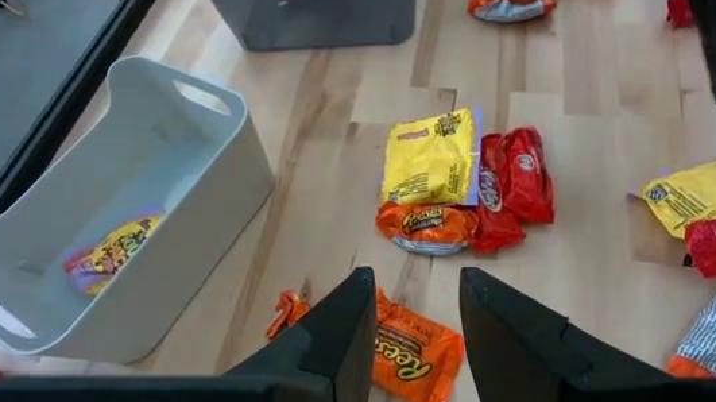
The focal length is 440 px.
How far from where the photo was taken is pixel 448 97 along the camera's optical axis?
1.228 ft

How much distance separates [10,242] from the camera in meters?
0.322

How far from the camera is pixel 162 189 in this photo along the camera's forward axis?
37.3 centimetres

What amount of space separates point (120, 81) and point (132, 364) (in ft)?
0.691

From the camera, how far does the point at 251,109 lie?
0.406 metres

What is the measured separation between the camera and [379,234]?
32.0 cm

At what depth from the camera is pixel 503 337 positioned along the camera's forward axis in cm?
7.6

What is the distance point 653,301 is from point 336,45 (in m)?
0.338

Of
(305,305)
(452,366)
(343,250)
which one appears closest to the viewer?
(452,366)

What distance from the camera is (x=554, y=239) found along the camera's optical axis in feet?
0.967

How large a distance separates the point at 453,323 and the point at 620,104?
8.87 inches

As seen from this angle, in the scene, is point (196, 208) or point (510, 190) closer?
point (196, 208)

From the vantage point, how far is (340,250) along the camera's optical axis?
31.9 centimetres

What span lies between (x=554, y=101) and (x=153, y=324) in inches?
13.56

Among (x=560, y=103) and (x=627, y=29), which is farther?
(x=627, y=29)

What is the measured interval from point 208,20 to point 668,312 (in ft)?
1.624

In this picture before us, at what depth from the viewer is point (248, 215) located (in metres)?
0.338

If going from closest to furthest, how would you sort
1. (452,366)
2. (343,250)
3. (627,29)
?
(452,366) → (343,250) → (627,29)

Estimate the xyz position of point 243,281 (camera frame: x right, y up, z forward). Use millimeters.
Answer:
(-83, -58, 320)

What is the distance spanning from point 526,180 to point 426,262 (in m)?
0.089

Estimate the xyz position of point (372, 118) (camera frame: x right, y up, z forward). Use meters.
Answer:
(0.013, 0.071, 0.377)

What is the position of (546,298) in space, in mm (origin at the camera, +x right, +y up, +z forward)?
(123, -63, 276)

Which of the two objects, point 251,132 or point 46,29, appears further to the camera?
point 46,29
